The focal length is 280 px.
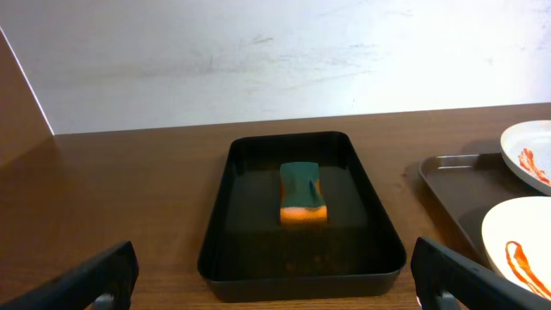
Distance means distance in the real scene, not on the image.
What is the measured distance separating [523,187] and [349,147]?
0.23 metres

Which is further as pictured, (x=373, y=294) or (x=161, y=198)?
(x=161, y=198)

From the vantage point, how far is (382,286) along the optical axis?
0.24 meters

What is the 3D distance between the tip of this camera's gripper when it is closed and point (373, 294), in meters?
0.20

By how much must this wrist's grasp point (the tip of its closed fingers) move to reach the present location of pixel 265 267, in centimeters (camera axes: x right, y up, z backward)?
(-1.0, -8.2, -19.4)

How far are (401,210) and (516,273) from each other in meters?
0.12

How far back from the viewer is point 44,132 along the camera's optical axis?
25.09 inches

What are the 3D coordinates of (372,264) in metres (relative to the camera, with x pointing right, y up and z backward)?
(0.098, -0.111, -0.283)

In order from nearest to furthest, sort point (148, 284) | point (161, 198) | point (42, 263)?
point (148, 284), point (42, 263), point (161, 198)

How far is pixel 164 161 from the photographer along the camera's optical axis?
509 mm

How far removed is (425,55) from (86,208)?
2.155 feet

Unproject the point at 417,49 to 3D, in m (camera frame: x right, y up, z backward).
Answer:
(0.281, 0.210, -0.549)

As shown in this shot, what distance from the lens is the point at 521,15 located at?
51.5cm

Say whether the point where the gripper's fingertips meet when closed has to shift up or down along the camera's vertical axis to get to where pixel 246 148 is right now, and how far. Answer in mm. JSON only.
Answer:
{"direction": "up", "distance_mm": 45}

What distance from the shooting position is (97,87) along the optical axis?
601mm

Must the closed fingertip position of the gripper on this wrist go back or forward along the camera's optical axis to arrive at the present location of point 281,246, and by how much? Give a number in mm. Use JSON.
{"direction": "forward", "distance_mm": 216}

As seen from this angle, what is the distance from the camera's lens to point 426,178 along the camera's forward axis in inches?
14.97

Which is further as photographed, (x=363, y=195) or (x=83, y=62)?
(x=83, y=62)

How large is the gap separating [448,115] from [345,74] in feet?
0.77

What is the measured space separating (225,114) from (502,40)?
1.893 feet

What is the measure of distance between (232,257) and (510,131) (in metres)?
0.44

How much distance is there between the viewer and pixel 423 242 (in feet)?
0.29

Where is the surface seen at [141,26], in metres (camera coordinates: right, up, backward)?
(-0.260, 0.251, -0.538)

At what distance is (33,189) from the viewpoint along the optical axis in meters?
0.46

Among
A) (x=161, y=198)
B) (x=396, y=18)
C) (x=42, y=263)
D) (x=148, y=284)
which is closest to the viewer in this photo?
(x=148, y=284)

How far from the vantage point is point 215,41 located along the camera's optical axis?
54.9 centimetres

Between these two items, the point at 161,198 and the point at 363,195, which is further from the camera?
the point at 161,198
